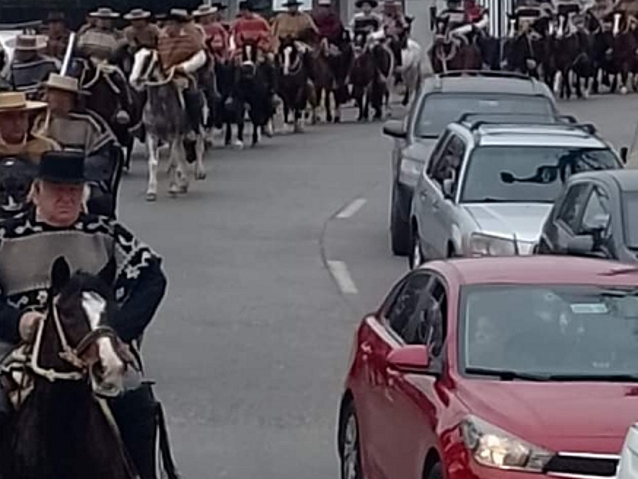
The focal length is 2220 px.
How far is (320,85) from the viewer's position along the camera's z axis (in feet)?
133

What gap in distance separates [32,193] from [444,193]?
10.4 m

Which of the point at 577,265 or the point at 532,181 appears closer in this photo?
the point at 577,265

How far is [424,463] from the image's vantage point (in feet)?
33.3

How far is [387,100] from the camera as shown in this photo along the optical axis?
4447cm

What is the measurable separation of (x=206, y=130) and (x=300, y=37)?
20.2 ft

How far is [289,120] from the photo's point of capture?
40.6 metres

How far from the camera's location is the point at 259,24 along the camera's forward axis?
1499 inches

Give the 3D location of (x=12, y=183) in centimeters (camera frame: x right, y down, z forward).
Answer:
(-175, -32, 1263)

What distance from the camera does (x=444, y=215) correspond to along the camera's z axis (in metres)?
19.3

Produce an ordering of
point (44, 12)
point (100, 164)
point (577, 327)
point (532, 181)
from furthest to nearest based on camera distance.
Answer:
1. point (44, 12)
2. point (532, 181)
3. point (100, 164)
4. point (577, 327)

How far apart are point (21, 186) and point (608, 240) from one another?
16.3ft

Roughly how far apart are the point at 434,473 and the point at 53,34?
22.0 metres

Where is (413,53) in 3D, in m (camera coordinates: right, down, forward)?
(1.94, -3.80, 45.31)

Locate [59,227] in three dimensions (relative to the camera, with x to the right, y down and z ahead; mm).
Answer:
(-1068, -51, 9120)

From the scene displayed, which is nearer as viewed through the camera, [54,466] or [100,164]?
[54,466]

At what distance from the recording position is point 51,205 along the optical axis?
9.12 m

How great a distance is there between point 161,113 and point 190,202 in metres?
1.18

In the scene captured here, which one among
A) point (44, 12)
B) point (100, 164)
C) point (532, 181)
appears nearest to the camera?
point (100, 164)

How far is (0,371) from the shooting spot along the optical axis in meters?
8.69

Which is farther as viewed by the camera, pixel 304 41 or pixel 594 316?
pixel 304 41

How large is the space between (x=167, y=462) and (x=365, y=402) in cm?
232

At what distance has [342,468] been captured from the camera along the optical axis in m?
12.1
